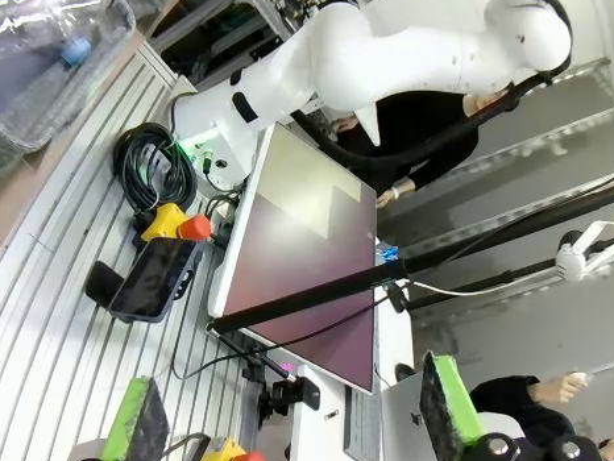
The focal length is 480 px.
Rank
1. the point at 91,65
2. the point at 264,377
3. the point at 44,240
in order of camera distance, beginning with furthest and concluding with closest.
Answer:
the point at 264,377 → the point at 44,240 → the point at 91,65

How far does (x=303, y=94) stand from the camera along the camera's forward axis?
802mm

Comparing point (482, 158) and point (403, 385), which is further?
point (482, 158)

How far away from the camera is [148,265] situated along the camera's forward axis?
0.600m

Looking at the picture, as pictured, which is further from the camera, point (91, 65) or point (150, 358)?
point (150, 358)

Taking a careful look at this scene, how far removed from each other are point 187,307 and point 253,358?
0.158 metres

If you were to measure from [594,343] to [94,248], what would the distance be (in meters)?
2.505

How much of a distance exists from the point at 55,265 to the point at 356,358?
578 millimetres

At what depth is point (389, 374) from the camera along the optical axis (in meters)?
1.145

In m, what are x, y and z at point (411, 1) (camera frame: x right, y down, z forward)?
(0.716, -1.528, 2.908)

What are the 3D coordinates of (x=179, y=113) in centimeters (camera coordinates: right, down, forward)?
(-23.5, -22.0, 85.4)

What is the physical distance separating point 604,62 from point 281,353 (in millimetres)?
3593

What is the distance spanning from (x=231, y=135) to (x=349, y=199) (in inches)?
17.03

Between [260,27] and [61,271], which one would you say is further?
[260,27]

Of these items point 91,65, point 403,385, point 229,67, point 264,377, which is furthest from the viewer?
point 229,67

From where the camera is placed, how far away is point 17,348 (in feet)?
1.513

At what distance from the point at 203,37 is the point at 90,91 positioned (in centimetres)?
206.2

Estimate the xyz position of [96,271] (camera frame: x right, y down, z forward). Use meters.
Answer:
(-0.285, 0.055, 0.605)

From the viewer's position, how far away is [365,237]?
115.0 cm

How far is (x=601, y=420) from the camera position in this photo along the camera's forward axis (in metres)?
1.953

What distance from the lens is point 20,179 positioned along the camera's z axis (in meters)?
0.382

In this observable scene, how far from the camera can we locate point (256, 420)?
0.792 meters

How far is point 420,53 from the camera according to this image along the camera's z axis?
2.196 feet
